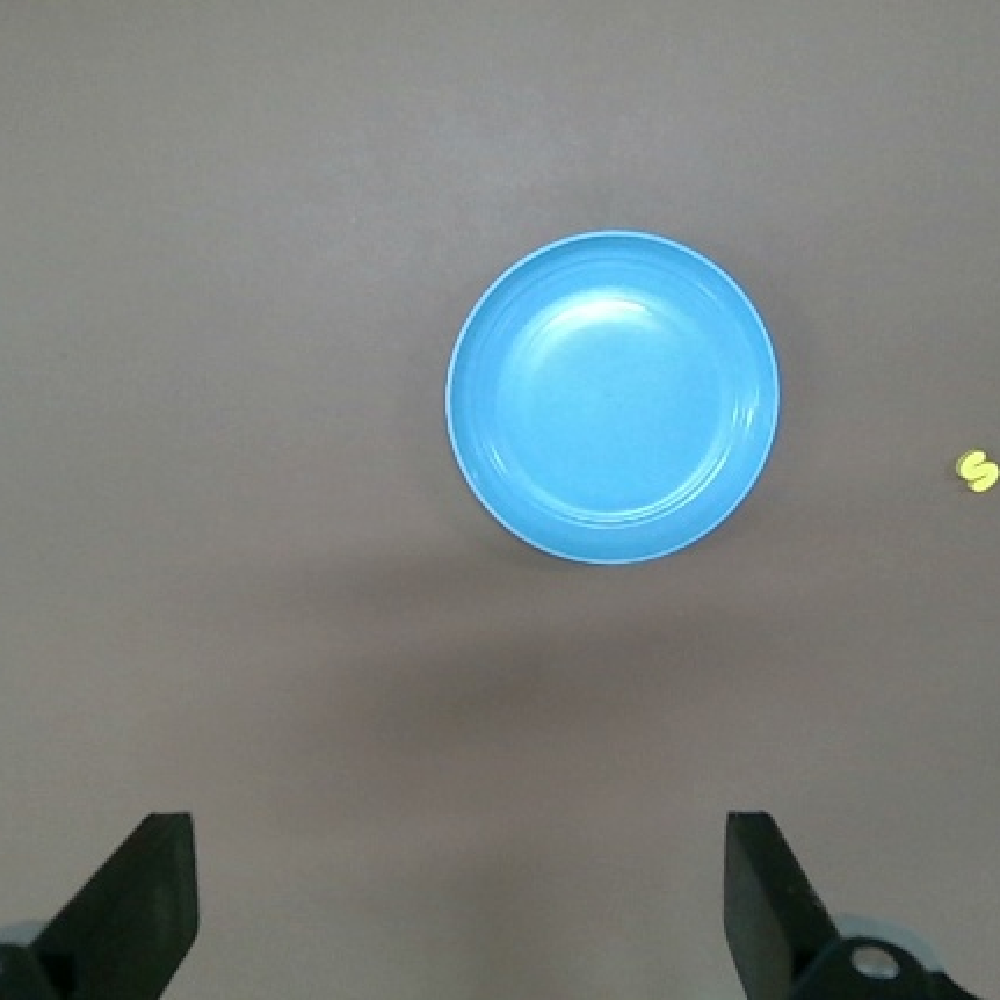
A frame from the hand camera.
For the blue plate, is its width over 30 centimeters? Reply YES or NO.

NO

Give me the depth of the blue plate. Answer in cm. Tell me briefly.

Close to 55 centimeters.

